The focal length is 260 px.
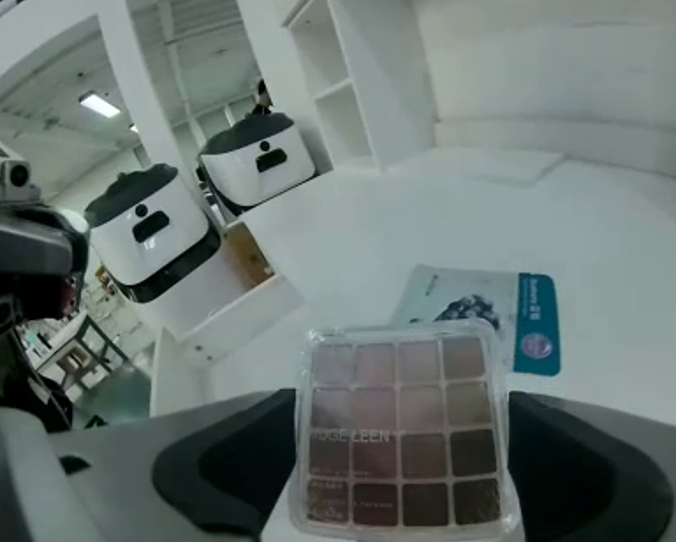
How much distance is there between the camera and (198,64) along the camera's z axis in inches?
137.64

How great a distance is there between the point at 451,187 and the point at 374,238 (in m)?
0.20

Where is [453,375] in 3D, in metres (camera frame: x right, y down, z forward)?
(0.040, 0.038, 0.086)

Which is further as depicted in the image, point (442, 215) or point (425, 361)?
point (442, 215)

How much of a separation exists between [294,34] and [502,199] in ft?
2.65

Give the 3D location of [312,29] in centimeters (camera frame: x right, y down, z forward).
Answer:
(-11.9, -75.6, 67.5)

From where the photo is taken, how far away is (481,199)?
0.38 metres

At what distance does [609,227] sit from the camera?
0.22 metres

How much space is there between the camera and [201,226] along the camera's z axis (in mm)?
1275

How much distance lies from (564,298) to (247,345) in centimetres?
52.7

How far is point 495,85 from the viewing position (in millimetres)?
470

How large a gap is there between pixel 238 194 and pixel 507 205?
1.31 m

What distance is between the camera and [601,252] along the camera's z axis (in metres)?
0.20

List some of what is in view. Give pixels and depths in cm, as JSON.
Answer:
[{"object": "square eyeshadow palette", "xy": [405, 430], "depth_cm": 8.1}]

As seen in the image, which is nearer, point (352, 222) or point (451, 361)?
point (451, 361)

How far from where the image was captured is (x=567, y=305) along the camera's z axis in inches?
7.01

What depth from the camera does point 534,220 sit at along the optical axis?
28.6cm

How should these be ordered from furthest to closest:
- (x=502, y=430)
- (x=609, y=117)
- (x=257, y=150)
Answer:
(x=257, y=150)
(x=609, y=117)
(x=502, y=430)
